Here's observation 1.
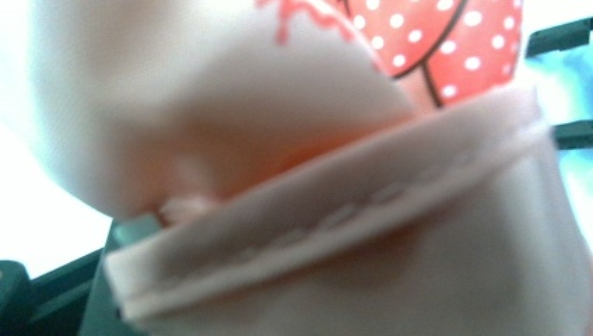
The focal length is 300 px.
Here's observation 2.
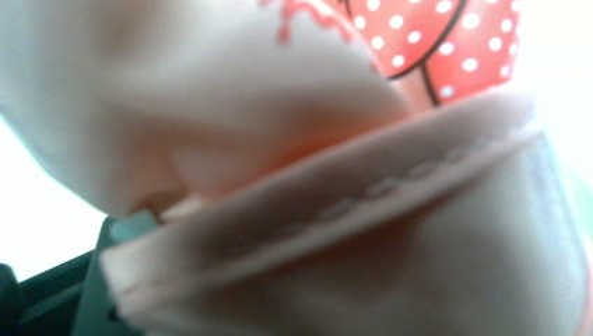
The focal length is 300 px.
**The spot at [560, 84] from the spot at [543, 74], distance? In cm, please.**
1.5 centimeters

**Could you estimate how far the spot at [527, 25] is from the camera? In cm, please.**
27.1 centimeters

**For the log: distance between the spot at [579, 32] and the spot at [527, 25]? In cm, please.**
4.4 centimeters

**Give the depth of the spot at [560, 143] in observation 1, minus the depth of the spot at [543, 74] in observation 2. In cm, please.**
-4.4 centimeters

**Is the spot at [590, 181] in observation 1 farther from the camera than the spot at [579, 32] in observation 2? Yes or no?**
no

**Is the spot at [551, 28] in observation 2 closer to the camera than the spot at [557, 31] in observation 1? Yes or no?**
no

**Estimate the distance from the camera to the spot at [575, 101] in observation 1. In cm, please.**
24.5 centimeters

